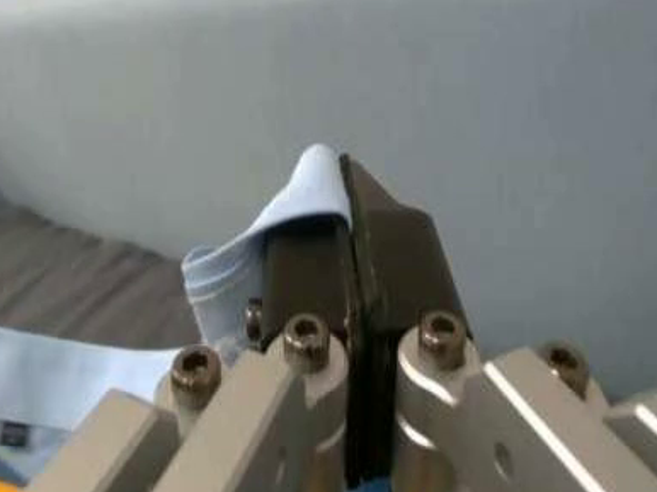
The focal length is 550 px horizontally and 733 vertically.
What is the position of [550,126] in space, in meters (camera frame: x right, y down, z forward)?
(0.200, -0.081, 0.510)

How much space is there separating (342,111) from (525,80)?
202 millimetres

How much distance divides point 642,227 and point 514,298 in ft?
0.50

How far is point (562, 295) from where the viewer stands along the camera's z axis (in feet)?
1.95

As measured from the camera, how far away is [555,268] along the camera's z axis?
58.2 centimetres

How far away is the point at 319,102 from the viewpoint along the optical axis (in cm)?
63.8

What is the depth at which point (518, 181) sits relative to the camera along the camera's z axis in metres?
0.55

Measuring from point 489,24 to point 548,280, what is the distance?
0.22 metres

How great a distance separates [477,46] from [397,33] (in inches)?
3.14

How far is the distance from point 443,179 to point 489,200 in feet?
0.16

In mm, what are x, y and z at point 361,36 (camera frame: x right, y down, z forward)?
(34, -164, 570)

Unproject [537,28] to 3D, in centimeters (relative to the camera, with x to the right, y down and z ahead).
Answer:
(17.8, -14.1, 48.0)

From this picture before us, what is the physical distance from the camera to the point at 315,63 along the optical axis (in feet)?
2.02

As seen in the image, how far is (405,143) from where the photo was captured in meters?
0.60

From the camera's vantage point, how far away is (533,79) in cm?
49.7

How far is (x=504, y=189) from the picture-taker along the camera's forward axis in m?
0.57

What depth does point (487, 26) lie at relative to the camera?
50.0cm

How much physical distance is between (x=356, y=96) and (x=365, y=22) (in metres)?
0.07
